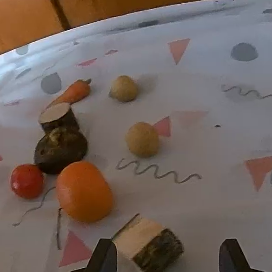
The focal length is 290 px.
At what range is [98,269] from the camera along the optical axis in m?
0.088

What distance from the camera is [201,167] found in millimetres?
193

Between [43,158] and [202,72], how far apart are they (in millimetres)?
173

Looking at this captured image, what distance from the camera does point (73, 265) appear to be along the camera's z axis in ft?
0.531

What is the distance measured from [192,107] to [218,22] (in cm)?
18.2

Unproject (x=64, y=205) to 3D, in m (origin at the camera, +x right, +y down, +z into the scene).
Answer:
(-0.046, 0.043, 0.174)

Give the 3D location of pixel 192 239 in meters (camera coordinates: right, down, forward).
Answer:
(0.032, 0.059, 0.153)

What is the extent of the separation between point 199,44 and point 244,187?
7.16 inches

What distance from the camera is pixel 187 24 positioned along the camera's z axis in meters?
0.372

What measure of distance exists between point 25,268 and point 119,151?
117 millimetres

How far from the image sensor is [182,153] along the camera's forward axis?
0.686 ft

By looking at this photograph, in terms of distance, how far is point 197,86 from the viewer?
0.266 m

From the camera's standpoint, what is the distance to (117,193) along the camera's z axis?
0.651 ft

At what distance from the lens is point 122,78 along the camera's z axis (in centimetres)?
28.2

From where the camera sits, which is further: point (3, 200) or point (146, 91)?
point (146, 91)

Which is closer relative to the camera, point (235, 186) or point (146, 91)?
point (235, 186)

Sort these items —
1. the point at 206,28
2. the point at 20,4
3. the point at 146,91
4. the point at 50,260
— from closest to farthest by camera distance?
the point at 50,260 → the point at 146,91 → the point at 206,28 → the point at 20,4
